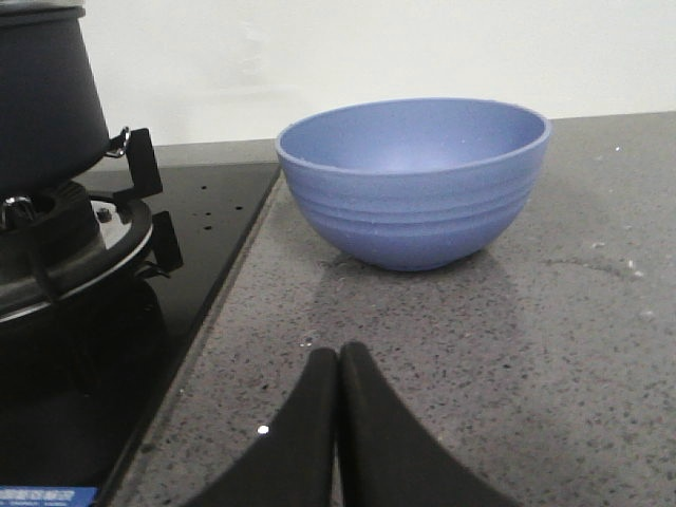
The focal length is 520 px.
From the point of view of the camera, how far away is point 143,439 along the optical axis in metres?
0.20

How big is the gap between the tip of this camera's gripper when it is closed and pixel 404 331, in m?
0.13

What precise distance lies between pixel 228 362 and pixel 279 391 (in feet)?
0.11

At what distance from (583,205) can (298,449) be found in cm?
32.9

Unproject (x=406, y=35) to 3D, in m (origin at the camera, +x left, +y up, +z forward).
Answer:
(-0.065, 0.211, 0.529)

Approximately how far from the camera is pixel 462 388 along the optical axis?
0.21 metres

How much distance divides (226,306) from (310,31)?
356mm

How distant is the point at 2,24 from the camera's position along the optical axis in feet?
0.78

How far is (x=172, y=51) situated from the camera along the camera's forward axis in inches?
21.29

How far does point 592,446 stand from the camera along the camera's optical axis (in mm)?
180

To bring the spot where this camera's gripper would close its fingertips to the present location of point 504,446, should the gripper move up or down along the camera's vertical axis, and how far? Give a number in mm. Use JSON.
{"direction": "down", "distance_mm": 39}

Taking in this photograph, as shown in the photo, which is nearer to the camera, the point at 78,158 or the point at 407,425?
the point at 407,425

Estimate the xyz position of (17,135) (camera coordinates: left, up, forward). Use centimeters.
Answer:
(15.9, 5.2, 25.5)

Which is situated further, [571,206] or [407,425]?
[571,206]

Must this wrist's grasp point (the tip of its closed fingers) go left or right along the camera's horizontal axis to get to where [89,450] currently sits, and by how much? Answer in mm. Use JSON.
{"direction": "left", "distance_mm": 93}

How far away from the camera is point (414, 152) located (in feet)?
1.18

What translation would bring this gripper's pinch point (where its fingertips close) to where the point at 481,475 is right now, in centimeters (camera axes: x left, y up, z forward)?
(-4.5, -4.5, 5.5)

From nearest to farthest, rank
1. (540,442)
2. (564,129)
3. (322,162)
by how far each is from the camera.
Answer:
(540,442), (322,162), (564,129)

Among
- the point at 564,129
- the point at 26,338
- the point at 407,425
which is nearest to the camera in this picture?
the point at 407,425

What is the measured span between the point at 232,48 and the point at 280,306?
0.36 meters

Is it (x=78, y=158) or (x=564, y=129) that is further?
(x=564, y=129)

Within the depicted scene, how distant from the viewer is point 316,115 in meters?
0.33

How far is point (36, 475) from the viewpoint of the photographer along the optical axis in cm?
18.1

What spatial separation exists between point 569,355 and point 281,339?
128 mm

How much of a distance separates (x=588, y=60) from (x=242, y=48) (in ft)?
1.17

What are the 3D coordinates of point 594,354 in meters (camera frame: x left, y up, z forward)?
(-0.107, -0.047, 0.221)

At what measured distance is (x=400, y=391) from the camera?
210 mm
